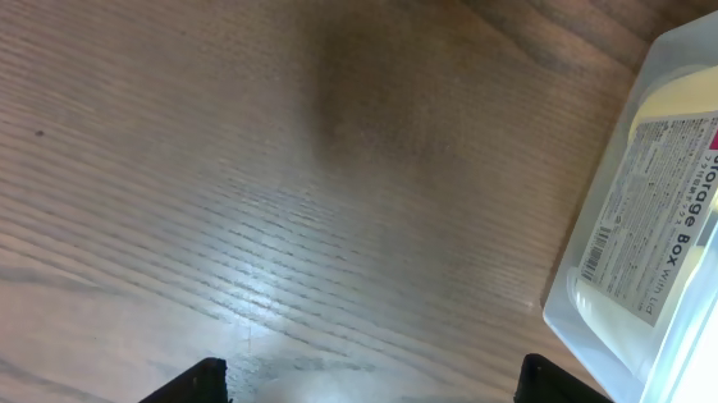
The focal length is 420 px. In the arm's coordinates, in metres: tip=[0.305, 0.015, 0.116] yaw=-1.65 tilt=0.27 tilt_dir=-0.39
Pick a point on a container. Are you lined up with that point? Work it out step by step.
Container: at (658, 308)
Where the gripper would land: (343, 248)
Offset right in the picture ≈ 0.109 m
Offset up in the picture ≈ -0.002 m
Picture right, in the arm's axes = (cos(yaw), sin(yaw)) = (cos(-1.65), sin(-1.65)) = (-0.079, -0.997)
Picture up, in the arm's axes = (-sin(yaw), cos(yaw)) = (0.997, -0.079)
Move = offset right * picture right + offset up * picture up = 0.109 * (-0.079, -0.997) + (-0.002) * (0.997, -0.079) = (-0.011, -0.109) m
Goal = tip + move = (0.305, 0.015) + (-0.011, -0.109) = (0.294, -0.094) m
Length of the move = sqrt((-0.011)^2 + (-0.109)^2) = 0.110 m
Lined up (within 0.02 m)? 0.110 >= 0.02, so no
